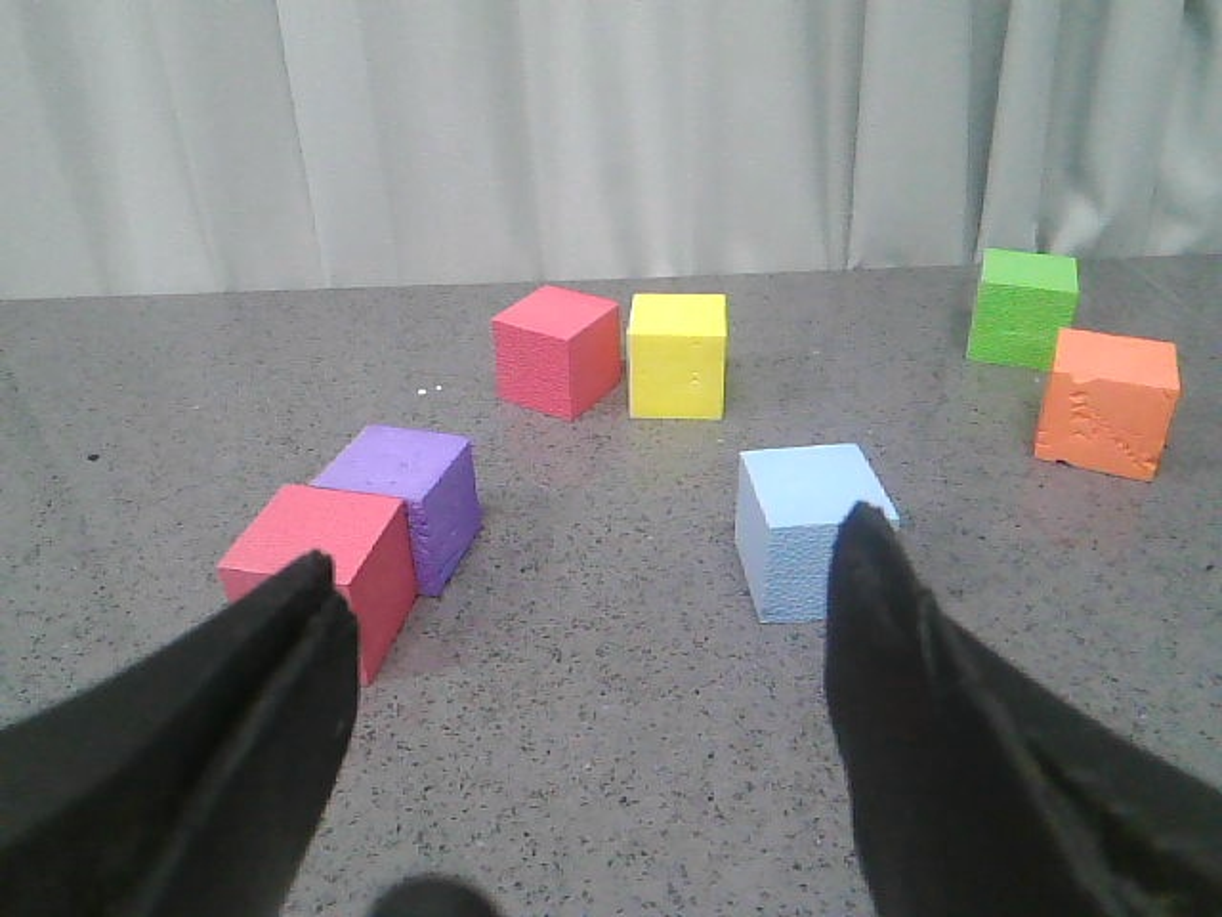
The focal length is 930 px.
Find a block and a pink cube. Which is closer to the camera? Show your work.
Block: at (1114, 386), depth ~ 51.3 cm
Pink cube: at (358, 530), depth ~ 41.6 cm
Comparison: 41.6 < 51.3
Closer to the camera: pink cube
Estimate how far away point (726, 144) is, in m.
0.75
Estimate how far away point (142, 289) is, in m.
0.80
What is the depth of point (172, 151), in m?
0.74
